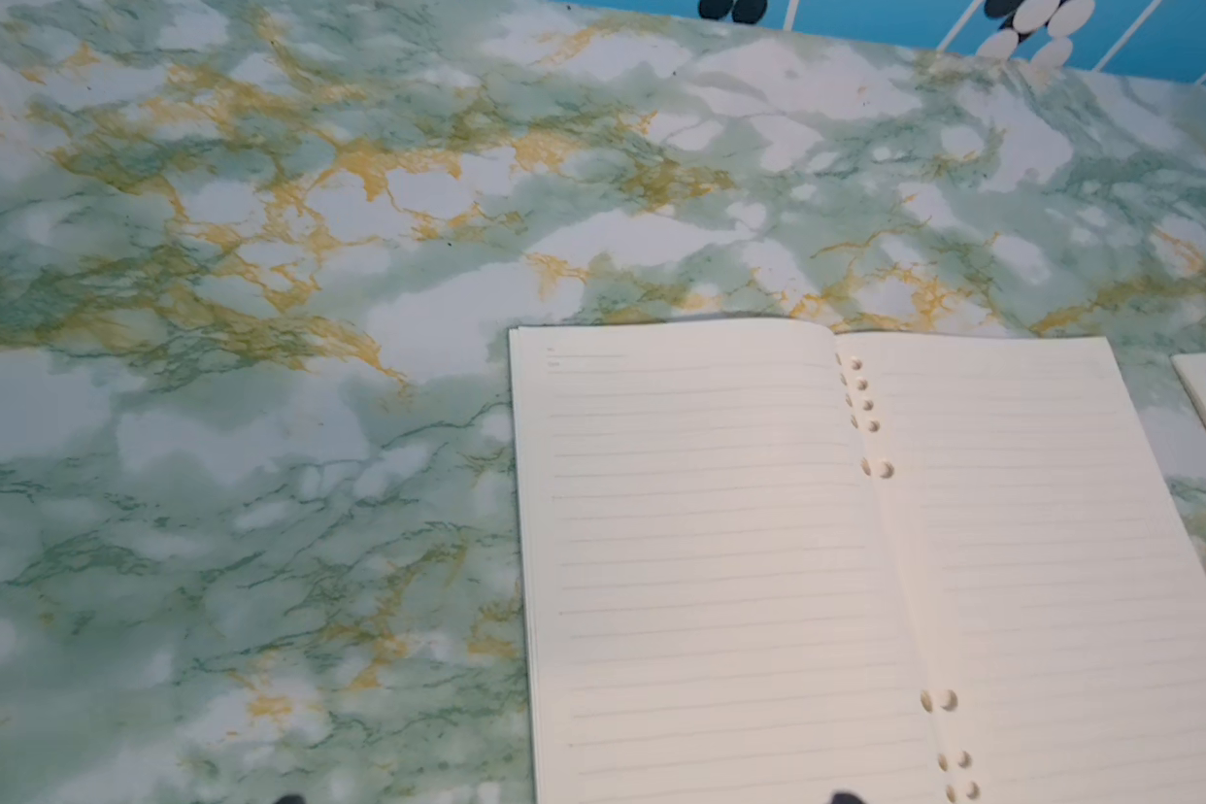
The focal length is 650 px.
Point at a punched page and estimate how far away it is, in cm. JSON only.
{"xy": [727, 683], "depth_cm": 23.4}
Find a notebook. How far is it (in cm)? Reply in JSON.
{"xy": [863, 574], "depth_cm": 25.7}
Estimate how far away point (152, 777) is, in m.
0.20
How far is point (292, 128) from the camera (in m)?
0.31
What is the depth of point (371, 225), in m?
0.29
